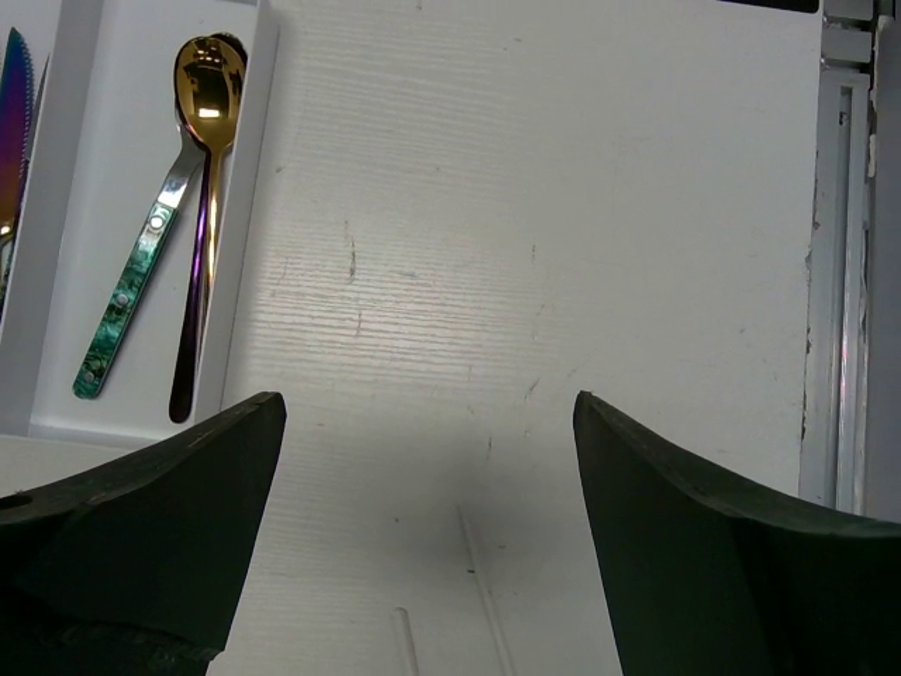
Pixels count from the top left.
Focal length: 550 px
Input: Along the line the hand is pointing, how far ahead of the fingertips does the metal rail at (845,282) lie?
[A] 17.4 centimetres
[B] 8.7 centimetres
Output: A
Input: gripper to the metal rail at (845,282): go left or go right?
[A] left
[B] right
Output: B
